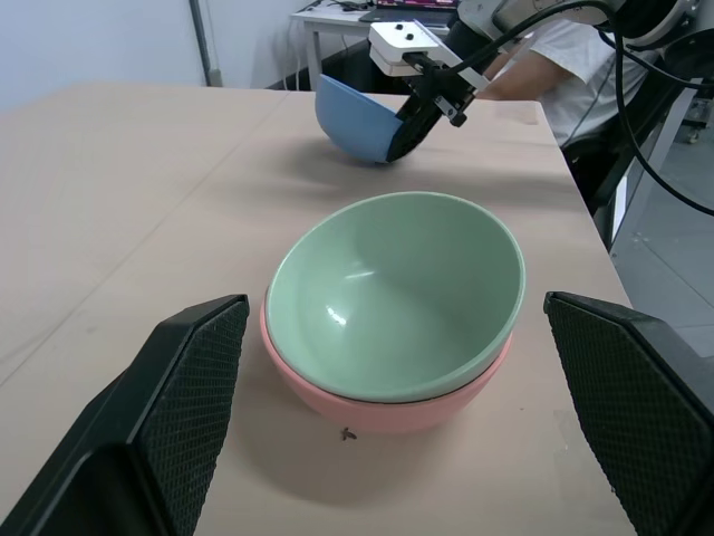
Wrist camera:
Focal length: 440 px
[request] How far away from the viewer does the point at (591, 415) sit? Use a full sentence.
[reply] In this image, the depth of the point at (591, 415) is roughly 8 centimetres.
[request] i need the depth for the blue bowl at pixel (357, 117)
Use a full sentence.
[reply] In camera coordinates, the blue bowl at pixel (357, 117) has a depth of 45 centimetres.
[request] how far behind the point at (678, 351), depth-wise, is the point at (322, 302)? Use a full sentence.
[reply] Taking the point at (678, 351) as the reference, the point at (322, 302) is farther away by 21 centimetres.
[request] depth from camera for the white shirt at pixel (558, 57)
Use a full sentence.
[reply] Relative to the camera, the white shirt at pixel (558, 57) sits at a depth of 83 centimetres.
[request] Farther one, the point at (118, 324) or the point at (474, 376)? Use a full sentence.
[reply] For the point at (118, 324) versus the point at (474, 376), the deeper object is the point at (118, 324).
[request] the depth at the point at (398, 348)? Use a full sentence.
[reply] Measured from the camera, the point at (398, 348) is 26 centimetres away.
[request] Check whether the distance from the camera to the point at (160, 233) is below 60 centimetres. Reply YES or NO.
[reply] YES.
